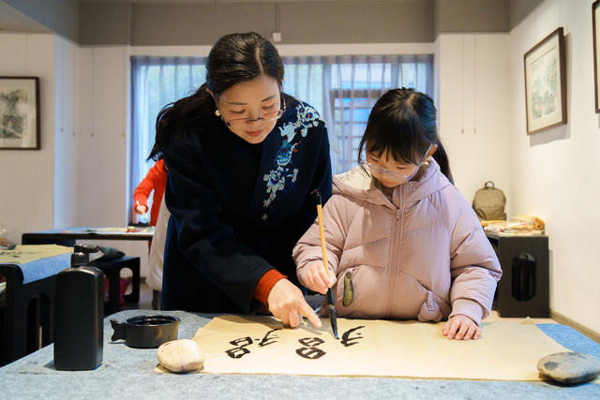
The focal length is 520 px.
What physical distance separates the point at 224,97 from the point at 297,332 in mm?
527

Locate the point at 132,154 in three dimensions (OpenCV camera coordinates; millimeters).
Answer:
(-1688, -463, 5254)

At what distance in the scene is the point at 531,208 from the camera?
4152 mm

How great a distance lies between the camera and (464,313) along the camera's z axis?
1092 mm

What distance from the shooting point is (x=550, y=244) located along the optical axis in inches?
146

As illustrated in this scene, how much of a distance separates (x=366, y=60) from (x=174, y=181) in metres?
4.19

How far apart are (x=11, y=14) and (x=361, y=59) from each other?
312cm

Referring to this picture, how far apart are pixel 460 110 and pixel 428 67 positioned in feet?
1.89

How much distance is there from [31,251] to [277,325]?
184cm

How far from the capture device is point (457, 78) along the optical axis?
4.78 metres

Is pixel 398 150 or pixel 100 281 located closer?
pixel 100 281

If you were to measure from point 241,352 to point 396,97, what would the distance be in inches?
26.4

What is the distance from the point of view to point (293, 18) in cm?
512

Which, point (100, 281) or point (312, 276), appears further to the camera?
point (312, 276)

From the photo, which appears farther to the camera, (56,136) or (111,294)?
(56,136)

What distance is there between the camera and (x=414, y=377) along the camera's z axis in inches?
31.8

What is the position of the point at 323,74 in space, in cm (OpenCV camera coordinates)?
(24, -124, 514)

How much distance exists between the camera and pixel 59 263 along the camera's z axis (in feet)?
7.85

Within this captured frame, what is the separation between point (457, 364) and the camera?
0.87 metres

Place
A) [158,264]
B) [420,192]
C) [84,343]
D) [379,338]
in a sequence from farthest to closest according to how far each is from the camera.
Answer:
1. [158,264]
2. [420,192]
3. [379,338]
4. [84,343]

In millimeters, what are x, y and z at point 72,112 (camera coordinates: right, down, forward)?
(-2259, -866, 5176)

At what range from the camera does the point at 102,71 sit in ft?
17.1

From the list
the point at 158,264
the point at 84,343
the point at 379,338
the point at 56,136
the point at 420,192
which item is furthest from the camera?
the point at 56,136
